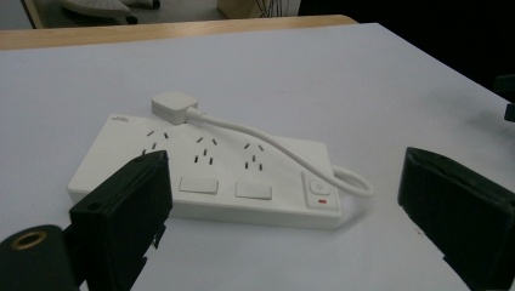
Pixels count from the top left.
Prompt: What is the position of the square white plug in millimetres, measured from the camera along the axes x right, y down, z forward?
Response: (-78, -34, 243)

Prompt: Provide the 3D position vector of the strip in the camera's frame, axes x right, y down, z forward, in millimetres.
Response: (-40, 27, 214)

